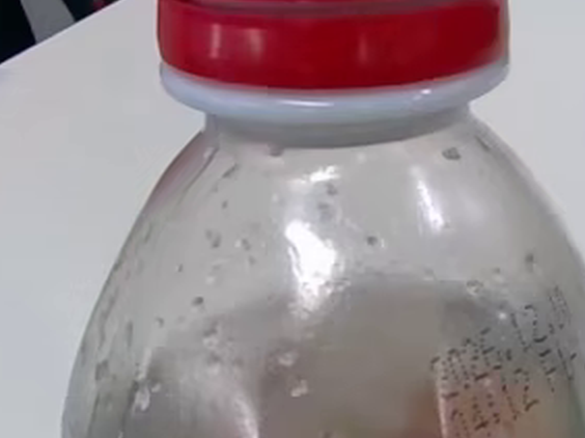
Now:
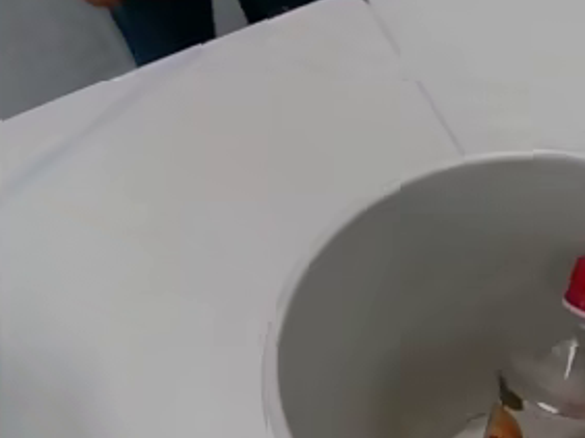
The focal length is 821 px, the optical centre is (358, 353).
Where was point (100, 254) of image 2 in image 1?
out of view
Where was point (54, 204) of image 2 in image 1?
out of view
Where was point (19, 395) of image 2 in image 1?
out of view
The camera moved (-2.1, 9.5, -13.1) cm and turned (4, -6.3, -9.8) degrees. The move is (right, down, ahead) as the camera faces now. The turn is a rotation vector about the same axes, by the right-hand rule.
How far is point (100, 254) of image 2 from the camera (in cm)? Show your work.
Same point in image 1: out of view, so can't triangulate
Estimated depth ~ 69.7 cm
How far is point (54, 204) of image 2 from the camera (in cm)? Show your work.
Same point in image 1: out of view, so can't triangulate
Estimated depth ~ 73.8 cm
